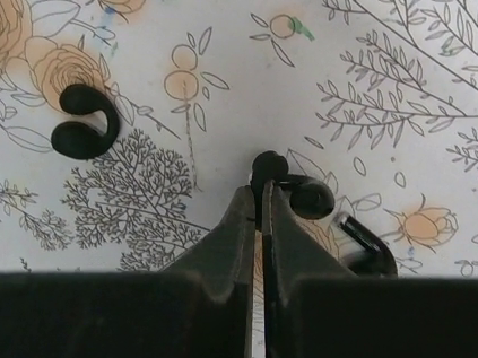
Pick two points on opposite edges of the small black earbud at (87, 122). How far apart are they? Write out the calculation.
Physical span: about 2.6 cm
Opposite edges: (80, 158), (95, 88)
Apparent span = sqrt((95 - 80)^2 + (158 - 88)^2) = 72 px
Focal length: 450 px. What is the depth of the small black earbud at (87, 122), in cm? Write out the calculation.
Depth = focal length * physical span / apparent span = 450 * 2.6 / 72 = 16.2 cm
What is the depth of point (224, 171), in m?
0.17
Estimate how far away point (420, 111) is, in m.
0.15
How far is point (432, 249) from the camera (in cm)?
16.8
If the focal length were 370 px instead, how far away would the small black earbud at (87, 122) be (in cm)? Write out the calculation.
Depth = focal length * physical span / apparent span = 370 * 2.6 / 72 = 13.4 cm
